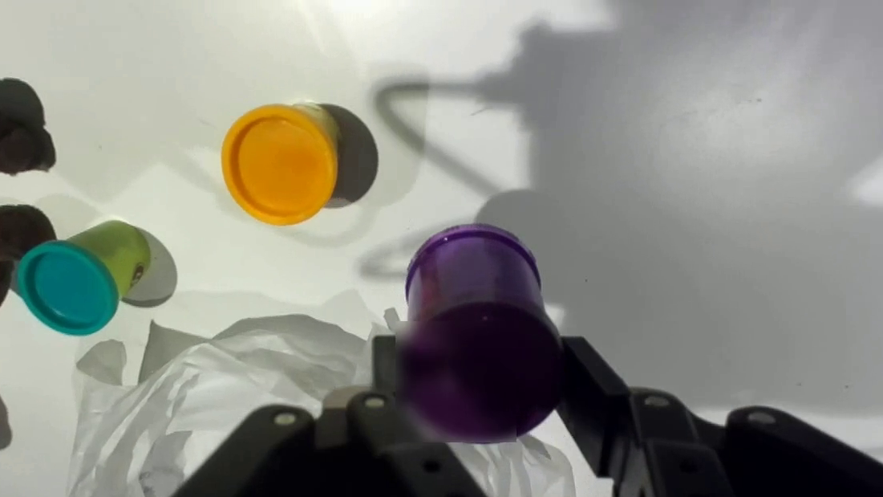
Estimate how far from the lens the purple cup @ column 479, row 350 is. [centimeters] Approx. 15 centimeters.
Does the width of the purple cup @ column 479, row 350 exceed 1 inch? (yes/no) Yes.
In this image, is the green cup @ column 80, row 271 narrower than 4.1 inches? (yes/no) Yes.
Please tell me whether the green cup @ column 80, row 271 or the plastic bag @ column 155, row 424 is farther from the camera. The plastic bag.
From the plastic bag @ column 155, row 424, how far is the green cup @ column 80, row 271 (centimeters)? Approx. 10 centimeters.
